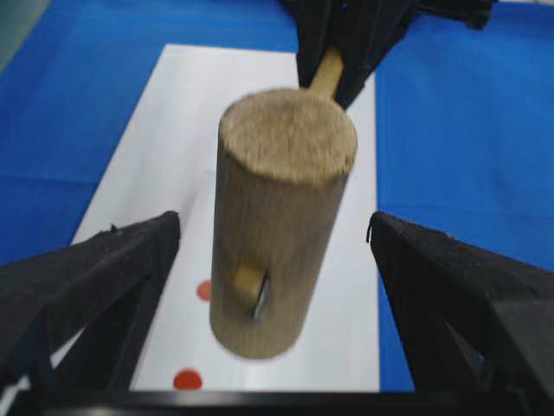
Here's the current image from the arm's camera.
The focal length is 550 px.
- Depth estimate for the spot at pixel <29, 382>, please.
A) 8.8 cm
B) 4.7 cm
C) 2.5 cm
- A)
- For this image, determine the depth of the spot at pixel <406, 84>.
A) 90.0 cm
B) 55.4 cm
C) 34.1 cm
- B)
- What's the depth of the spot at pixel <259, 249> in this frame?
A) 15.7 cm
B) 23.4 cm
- A)
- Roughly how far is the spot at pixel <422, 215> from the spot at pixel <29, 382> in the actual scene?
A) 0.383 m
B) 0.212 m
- A)
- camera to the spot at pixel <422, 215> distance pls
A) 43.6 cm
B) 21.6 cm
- A)
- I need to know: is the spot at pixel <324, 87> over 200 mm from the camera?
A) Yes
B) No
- A)
